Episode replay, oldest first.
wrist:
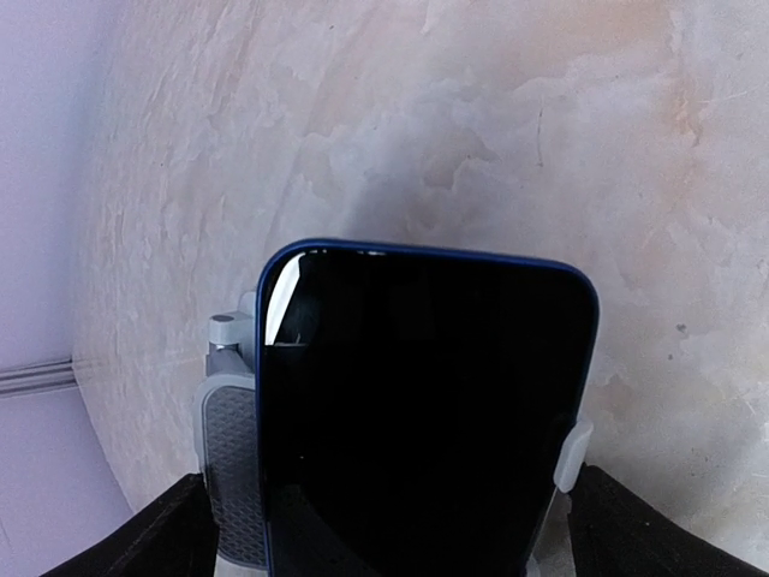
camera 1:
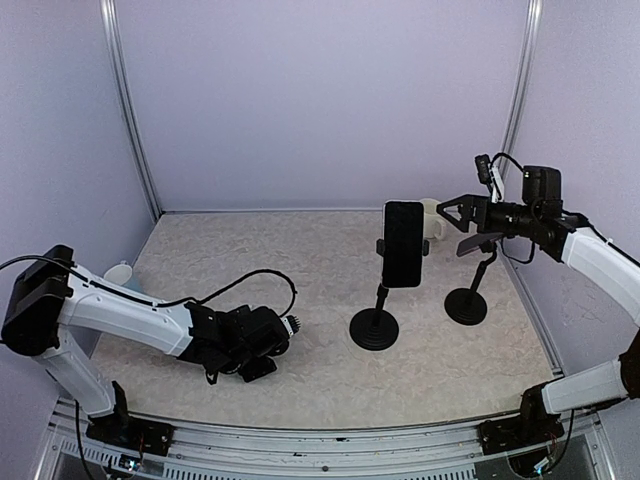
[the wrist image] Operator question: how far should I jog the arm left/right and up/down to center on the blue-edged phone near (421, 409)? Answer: That's 0.6 cm right and 2.8 cm up.
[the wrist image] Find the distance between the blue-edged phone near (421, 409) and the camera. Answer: It's 8.4 cm away.
